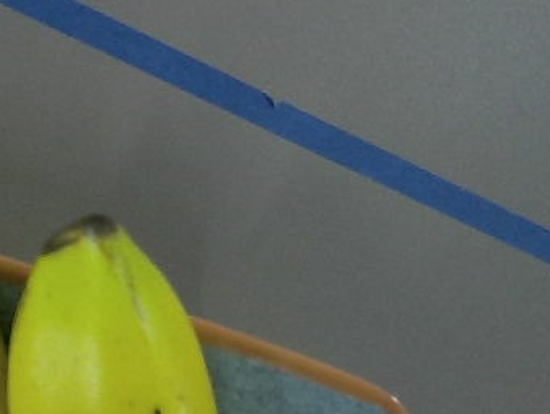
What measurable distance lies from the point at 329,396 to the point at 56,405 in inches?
2.56

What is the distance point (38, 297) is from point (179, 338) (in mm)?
27

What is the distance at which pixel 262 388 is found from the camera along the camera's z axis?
162mm

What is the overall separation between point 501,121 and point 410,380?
88 millimetres

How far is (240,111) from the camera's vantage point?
22.7cm

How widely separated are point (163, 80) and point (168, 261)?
5.3cm

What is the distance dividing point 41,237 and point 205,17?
8.0 centimetres

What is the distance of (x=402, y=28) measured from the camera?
9.65 inches

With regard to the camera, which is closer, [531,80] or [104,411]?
[104,411]

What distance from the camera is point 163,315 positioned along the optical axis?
132 millimetres

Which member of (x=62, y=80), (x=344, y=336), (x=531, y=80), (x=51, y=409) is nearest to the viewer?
(x=51, y=409)

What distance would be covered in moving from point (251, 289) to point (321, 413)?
0.217 feet

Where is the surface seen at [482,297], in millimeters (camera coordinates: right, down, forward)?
(66, 29, 251)

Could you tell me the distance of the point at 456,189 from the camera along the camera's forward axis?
0.249 m

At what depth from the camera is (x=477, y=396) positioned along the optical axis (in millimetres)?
249

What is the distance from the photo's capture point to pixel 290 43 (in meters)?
0.233

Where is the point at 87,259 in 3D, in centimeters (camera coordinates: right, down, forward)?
(-3.2, 0.9, 12.5)

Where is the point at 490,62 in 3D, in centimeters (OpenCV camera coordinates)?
(6.8, -4.6, 25.5)

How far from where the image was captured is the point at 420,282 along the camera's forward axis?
0.800 feet

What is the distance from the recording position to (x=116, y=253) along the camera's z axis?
5.00 inches

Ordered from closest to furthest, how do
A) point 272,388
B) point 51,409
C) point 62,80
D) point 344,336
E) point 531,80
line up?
point 51,409 < point 272,388 < point 62,80 < point 344,336 < point 531,80

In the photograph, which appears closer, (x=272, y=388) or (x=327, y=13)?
(x=272, y=388)
